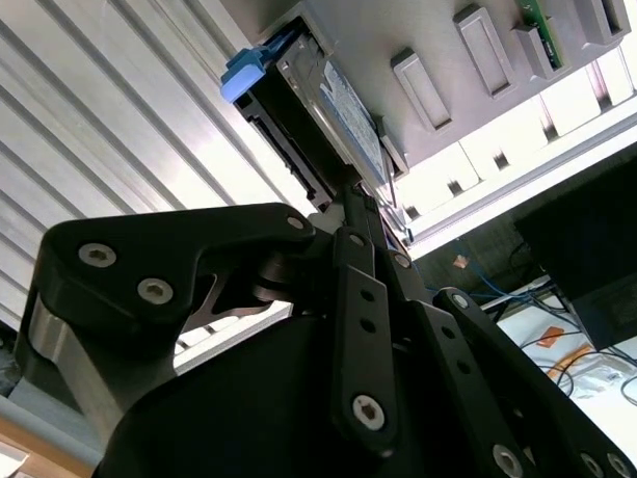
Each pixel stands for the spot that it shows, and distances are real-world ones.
1. what is distance between pixel (373, 60) and pixel (394, 269)
Roughly is fine. Tell me briefly.
Best guess: 207 millimetres.
2. i need the depth for pixel (253, 17)
Roughly is fine. Tell me briefly.
About 268 millimetres from the camera.
3. How much more remote from the camera is pixel (373, 60) than pixel (394, 269)? Roughly is fine. Tell me briefly.
My estimate is 160 millimetres.
